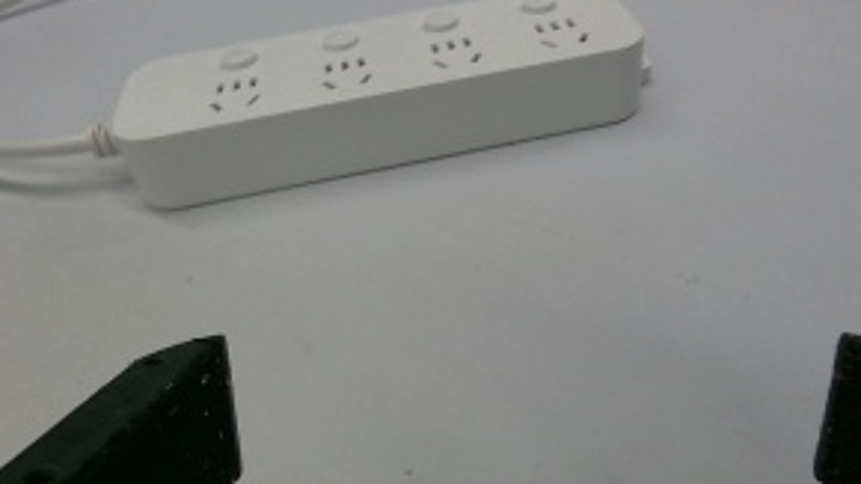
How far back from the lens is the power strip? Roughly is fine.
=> about 0.23 meters
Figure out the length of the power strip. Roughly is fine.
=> about 0.19 meters
